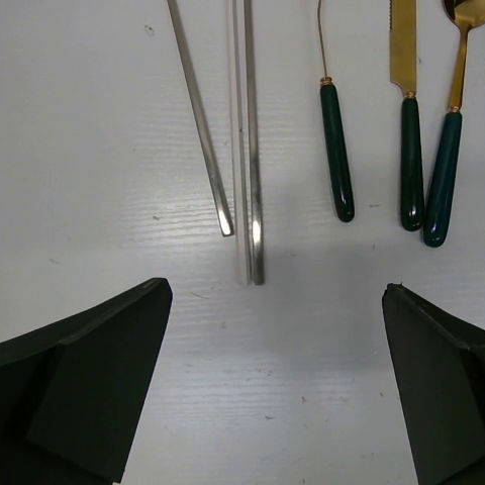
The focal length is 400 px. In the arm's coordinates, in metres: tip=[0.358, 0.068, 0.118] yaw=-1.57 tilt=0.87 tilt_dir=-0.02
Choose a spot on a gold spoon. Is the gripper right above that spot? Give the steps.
Gold spoon: at (468, 14)
Where the gripper would land: (277, 269)
Offset right in the image ~ 0.116 m
Offset up in the image ~ 0.160 m
Image right, in the arm's axes = (cos(yaw), sin(yaw)) = (cos(-1.57), sin(-1.57)) = (0.001, -1.000)
Image up, in the arm's axes = (-sin(yaw), cos(yaw)) = (1.000, 0.001)
Move = offset right * image right + offset up * image up = 0.116 * (0.001, -1.000) + 0.160 * (1.000, 0.001) = (0.160, -0.116) m
Target = tip + move = (0.358, 0.068) + (0.160, -0.116) = (0.518, -0.048) m
Length of the move = sqrt(0.160**2 + (-0.116)**2) = 0.198 m
Lined up (within 0.02 m)? 0.198 >= 0.02, so no
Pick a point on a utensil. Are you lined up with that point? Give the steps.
Utensil: at (407, 34)
Where the gripper would land: (277, 269)
Offset right in the image ~ 0.080 m
Offset up in the image ~ 0.148 m
Image right, in the arm's axes = (cos(yaw), sin(yaw)) = (cos(-1.57), sin(-1.57)) = (0.001, -1.000)
Image up, in the arm's axes = (-sin(yaw), cos(yaw)) = (1.000, 0.001)
Move = offset right * image right + offset up * image up = 0.080 * (0.001, -1.000) + 0.148 * (1.000, 0.001) = (0.148, -0.080) m
Target = tip + move = (0.358, 0.068) + (0.148, -0.080) = (0.506, -0.012) m
Length of the move = sqrt(0.148**2 + (-0.080)**2) = 0.168 m
Lined up (within 0.02 m)? 0.168 >= 0.02, so no
